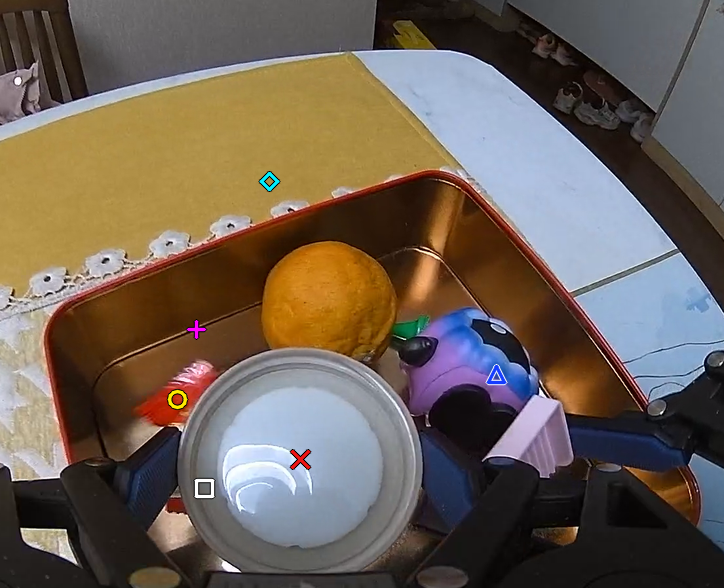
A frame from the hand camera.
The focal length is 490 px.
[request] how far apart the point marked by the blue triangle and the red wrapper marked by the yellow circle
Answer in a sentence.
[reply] The vector from the point marked by the blue triangle to the red wrapper marked by the yellow circle has a length of 4.9 inches.
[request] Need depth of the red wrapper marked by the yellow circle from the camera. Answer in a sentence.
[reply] The z-distance from the camera to the red wrapper marked by the yellow circle is 7.4 inches.
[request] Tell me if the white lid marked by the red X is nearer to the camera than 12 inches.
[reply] yes
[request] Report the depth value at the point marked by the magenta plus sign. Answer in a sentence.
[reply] In camera coordinates, the point marked by the magenta plus sign has a depth of 8.0 inches.
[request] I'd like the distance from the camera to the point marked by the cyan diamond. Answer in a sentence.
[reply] Seen from the camera, the point marked by the cyan diamond lies at a depth of 11.2 inches.
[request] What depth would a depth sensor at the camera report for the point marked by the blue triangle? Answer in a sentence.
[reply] The depth of the point marked by the blue triangle is 6.2 inches.
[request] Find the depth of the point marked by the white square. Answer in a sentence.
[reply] In this image, the depth of the point marked by the white square is roughly 5.2 inches.
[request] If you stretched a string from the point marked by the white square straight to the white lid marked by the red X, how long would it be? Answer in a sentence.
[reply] The distance separating the point marked by the white square and the white lid marked by the red X is roughly 1.2 inches.
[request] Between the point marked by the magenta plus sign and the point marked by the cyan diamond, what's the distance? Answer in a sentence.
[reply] The direct distance between the point marked by the magenta plus sign and the point marked by the cyan diamond works out to 4.6 inches.
